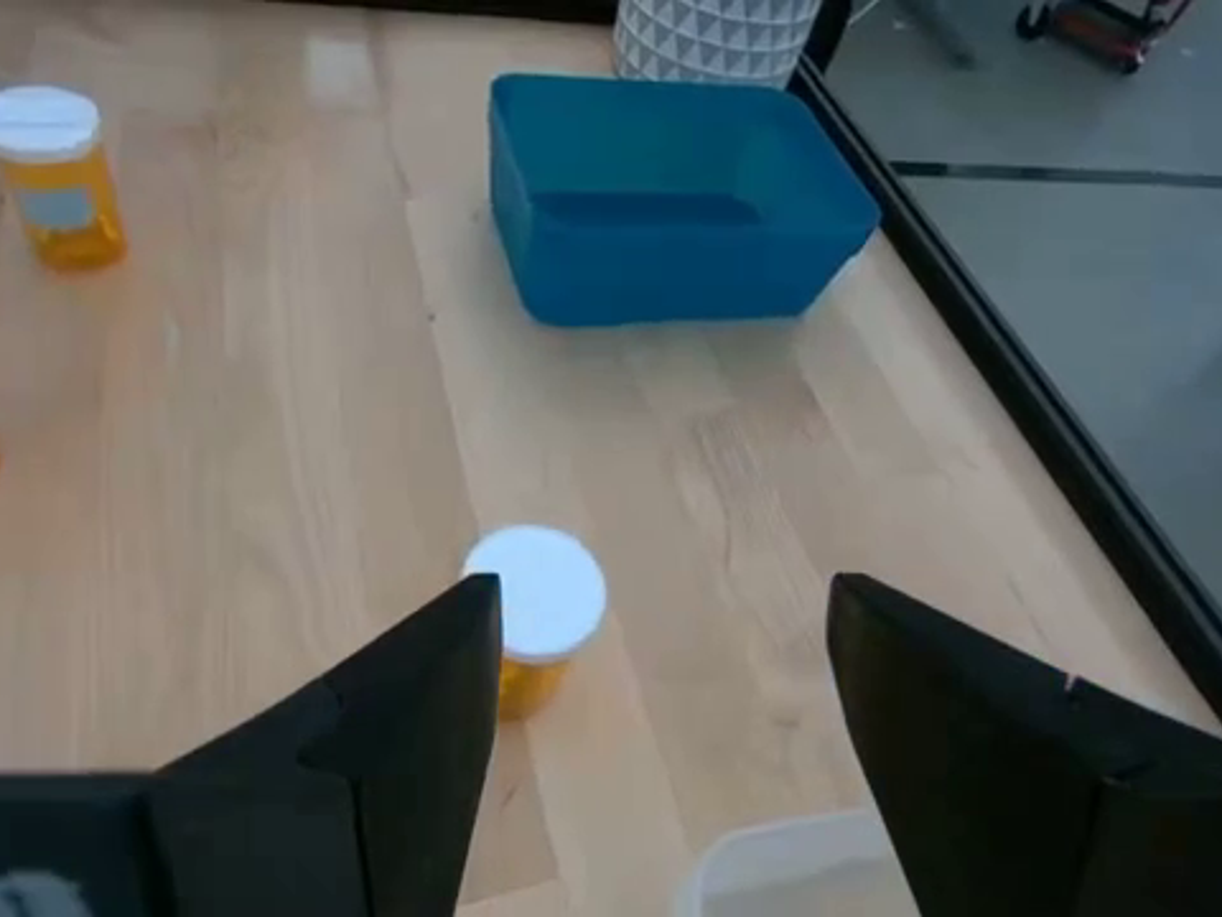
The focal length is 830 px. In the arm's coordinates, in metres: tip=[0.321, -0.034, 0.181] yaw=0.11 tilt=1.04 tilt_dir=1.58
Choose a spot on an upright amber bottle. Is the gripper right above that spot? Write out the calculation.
Upright amber bottle: pixel (533, 620)
Spot straight below the gripper: (509, 895)
Error right in the picture ≈ -0.003 m
Error up in the picture ≈ 0.062 m
Picture right, in the arm's axes = (cos(yaw), sin(yaw)) = (cos(0.11), sin(0.11)) = (0.994, 0.110)
Picture up, in the arm's axes = (-sin(yaw), cos(yaw)) = (-0.110, 0.994)
Move = error right × picture right + error up × picture up = -0.003 × (0.994, 0.110) + 0.062 × (-0.110, 0.994) = (-0.010, 0.061) m
New position = tip + move = (0.321, -0.034) + (-0.010, 0.061) = (0.311, 0.027) m
Length of the move = √((-0.010)² + 0.061²) = 0.062 m
Lined up (within 0.02 m)? 0.062 ≥ 0.02, so no
